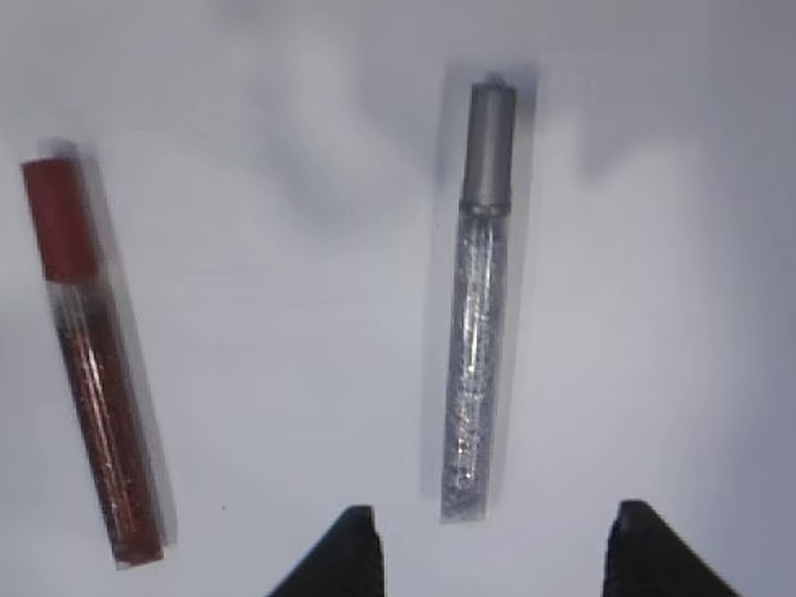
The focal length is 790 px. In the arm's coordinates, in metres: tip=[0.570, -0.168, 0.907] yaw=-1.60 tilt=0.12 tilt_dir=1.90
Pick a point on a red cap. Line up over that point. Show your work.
Red cap: pixel (52, 182)
Going straight down, the gripper lands at: (529, 269)
Gap right in the image ≈ -0.127 m
Gap up in the image ≈ 0.022 m
Image right, in the arm's axes = (cos(yaw), sin(yaw)) = (cos(-1.60), sin(-1.60)) = (-0.029, -1.000)
Image up, in the arm's axes = (-sin(yaw), cos(yaw)) = (1.000, -0.029)
Move = gap right · image right + gap up · image up = -0.127 · (-0.029, -1.000) + 0.022 · (1.000, -0.029) = (0.026, 0.126) m
Goal = tip + move = (0.570, -0.168) + (0.026, 0.126) = (0.596, -0.042) m
Distance to move = √(0.026² + 0.126²) = 0.129 m
Lined up to begin with (within 0.02 m)? 0.129 ≥ 0.02, so no
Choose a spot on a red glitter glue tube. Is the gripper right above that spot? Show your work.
Red glitter glue tube: pixel (81, 296)
Going straight down, the gripper lands at: (529, 269)
Gap right in the image ≈ -0.125 m
Gap up in the image ≈ -0.009 m
Image right, in the arm's axes = (cos(yaw), sin(yaw)) = (cos(-1.60), sin(-1.60)) = (-0.029, -1.000)
Image up, in the arm's axes = (-sin(yaw), cos(yaw)) = (1.000, -0.029)
Move = gap right · image right + gap up · image up = -0.125 · (-0.029, -1.000) + (-0.009) · (1.000, -0.029) = (-0.005, 0.125) m
Goal = tip + move = (0.570, -0.168) + (-0.005, 0.125) = (0.565, -0.043) m
Distance to move = √((-0.005)² + 0.125²) = 0.125 m
Lined up (within 0.02 m)? 0.125 ≥ 0.02, so no
